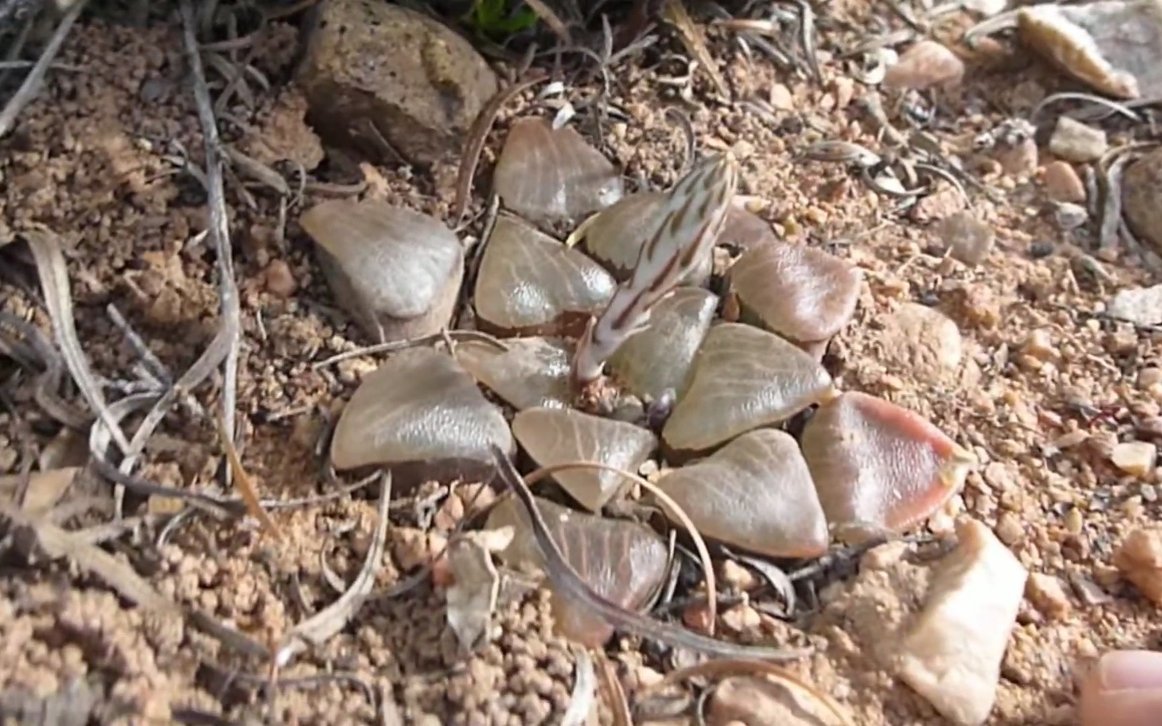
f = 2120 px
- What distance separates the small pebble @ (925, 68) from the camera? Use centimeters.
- Approximately 28.9cm.
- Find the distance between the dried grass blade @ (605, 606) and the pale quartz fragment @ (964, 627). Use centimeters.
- I'd say 3.7cm.
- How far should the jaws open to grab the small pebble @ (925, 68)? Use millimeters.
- Maybe 6mm.
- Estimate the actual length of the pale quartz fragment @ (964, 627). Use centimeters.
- Looks like 2.0cm.
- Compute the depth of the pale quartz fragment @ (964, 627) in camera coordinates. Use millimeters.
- Roughly 215mm.
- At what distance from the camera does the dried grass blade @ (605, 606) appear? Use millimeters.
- Roughly 208mm from the viewpoint.
